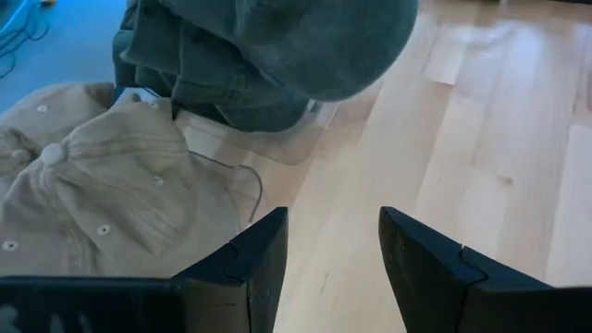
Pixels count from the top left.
How far away from the fingertips is the beige cap (inches)?
7.7 inches

how much left or right till im lined up with the top button @ (54, 154)
In inches, please.
left 7.1 inches

How much approach distance remains between the fingertips and the top button @ (54, 154) (inches)?
3.9 inches

